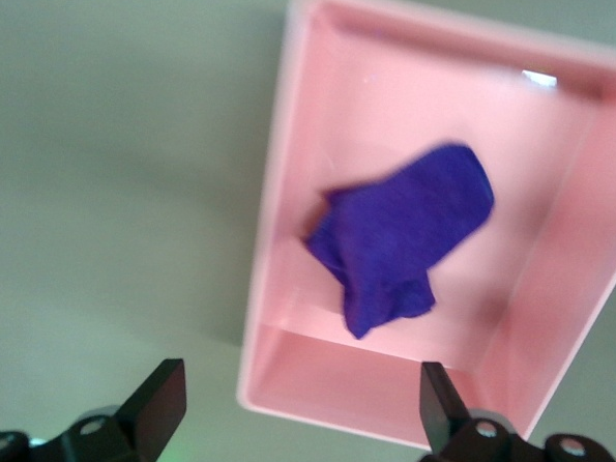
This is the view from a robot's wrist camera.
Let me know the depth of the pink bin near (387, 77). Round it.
13 in
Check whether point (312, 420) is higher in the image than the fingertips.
no
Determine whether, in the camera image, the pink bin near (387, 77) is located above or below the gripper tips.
above
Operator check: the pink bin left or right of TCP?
right
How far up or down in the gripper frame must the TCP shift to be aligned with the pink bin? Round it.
up by 6 in
